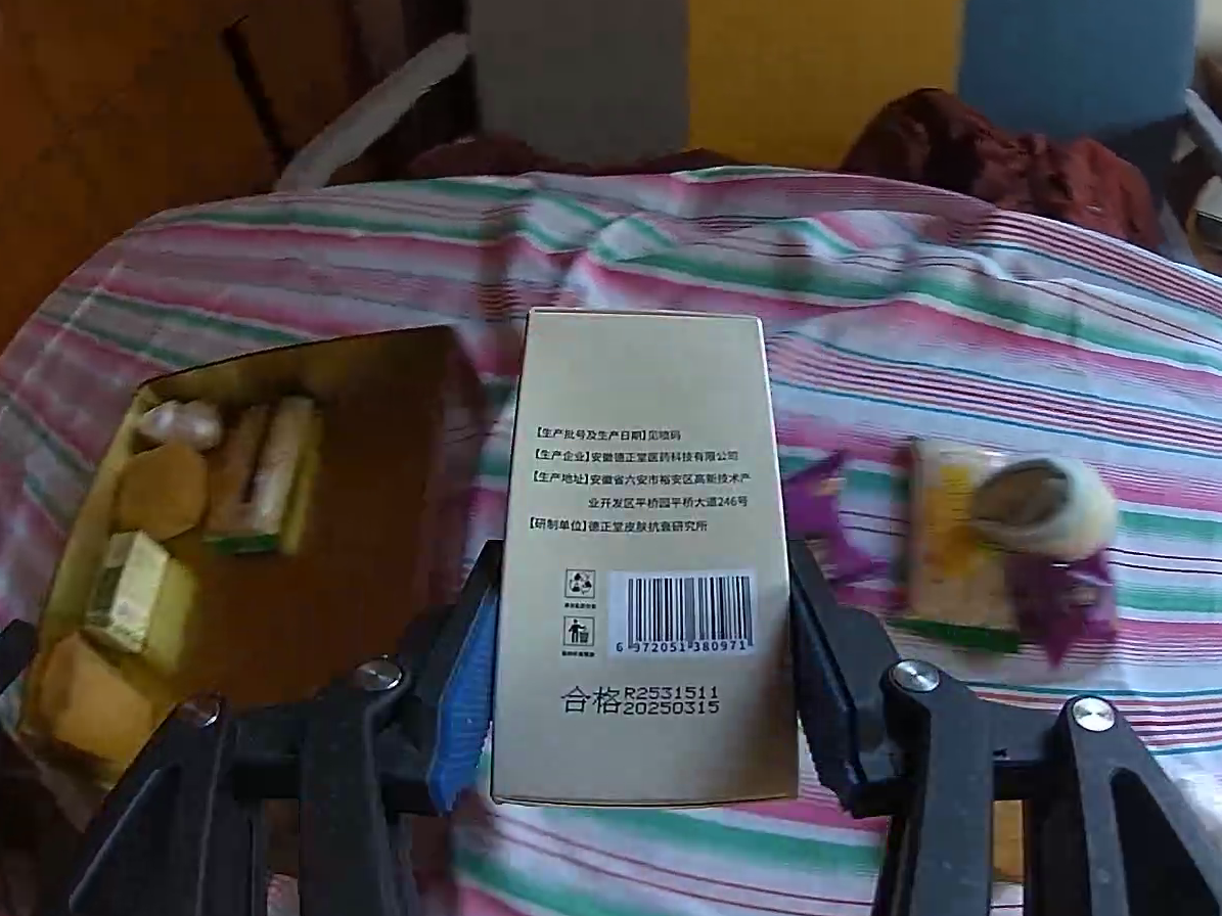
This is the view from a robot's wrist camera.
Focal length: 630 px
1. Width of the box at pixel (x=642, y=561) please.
4.9 cm.
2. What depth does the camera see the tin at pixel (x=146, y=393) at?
35.0 cm.
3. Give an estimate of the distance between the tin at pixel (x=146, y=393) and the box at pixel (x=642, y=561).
43.6 cm.
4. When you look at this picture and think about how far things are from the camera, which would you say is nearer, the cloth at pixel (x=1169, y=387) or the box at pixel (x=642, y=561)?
The box.
